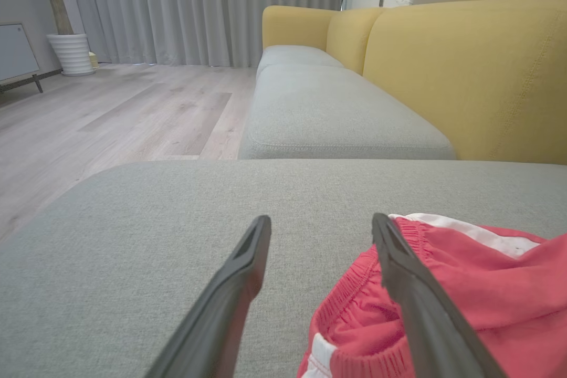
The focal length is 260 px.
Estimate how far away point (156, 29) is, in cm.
297.9
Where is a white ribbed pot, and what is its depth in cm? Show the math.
Location: (71, 45)
Edge pixels: (57, 57), (89, 49)
Span in the image = sqrt((89 - 57)^2 + (57 - 49)^2) = 33 px
Actual span: about 28.9 cm
Depth = focal length * actual span / span in the image = 260 * 28.9 / 33 = 227.7 cm
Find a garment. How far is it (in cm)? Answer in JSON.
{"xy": [533, 287], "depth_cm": 19.3}
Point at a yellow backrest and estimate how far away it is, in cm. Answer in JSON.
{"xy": [507, 69], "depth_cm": 56.7}
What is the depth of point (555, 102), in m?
0.552
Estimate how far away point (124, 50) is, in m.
3.048
